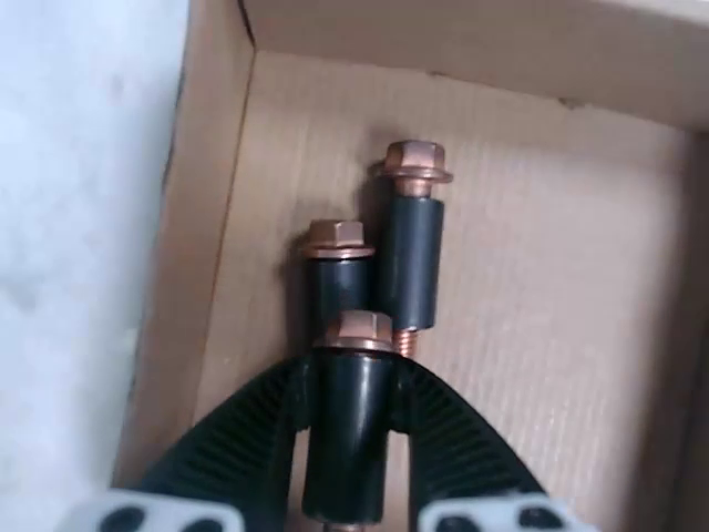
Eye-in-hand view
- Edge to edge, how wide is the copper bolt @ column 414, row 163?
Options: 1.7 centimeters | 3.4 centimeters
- 1.7 centimeters
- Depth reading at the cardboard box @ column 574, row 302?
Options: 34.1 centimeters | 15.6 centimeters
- 15.6 centimeters
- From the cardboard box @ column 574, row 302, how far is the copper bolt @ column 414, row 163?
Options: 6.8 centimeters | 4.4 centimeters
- 6.8 centimeters
